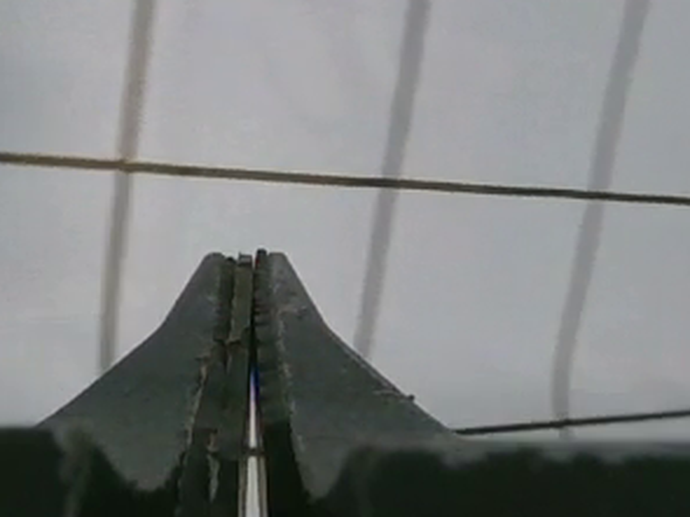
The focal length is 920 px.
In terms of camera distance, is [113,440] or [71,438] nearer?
[71,438]

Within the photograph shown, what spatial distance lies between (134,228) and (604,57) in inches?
6.51

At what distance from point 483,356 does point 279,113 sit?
0.115 meters

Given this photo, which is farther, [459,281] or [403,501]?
[459,281]

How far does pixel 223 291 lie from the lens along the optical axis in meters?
0.121

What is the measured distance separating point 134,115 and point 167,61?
1.7 cm

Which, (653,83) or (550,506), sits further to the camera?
(653,83)

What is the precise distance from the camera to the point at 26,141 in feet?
0.742

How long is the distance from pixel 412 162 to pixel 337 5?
2.16 inches

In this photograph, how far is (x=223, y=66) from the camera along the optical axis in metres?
0.245

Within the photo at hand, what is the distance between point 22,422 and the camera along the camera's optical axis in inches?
9.76

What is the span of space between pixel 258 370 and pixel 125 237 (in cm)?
16.1

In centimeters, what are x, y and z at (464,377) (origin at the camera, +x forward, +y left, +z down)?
(31.7, -3.9, 3.9)

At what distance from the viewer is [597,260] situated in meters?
0.331

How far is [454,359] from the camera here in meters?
0.314

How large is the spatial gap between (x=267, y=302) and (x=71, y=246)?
14.0 cm

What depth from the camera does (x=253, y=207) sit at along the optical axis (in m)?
0.262

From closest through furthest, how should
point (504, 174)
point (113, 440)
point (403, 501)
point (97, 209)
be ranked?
1. point (403, 501)
2. point (113, 440)
3. point (97, 209)
4. point (504, 174)

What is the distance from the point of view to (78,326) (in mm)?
248

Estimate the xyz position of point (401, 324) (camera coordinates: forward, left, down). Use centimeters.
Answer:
(29.9, -1.7, 2.0)

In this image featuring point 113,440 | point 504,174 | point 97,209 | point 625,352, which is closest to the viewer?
point 113,440

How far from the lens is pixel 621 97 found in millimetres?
315

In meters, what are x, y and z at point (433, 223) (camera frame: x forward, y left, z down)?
(0.294, -0.027, -0.012)
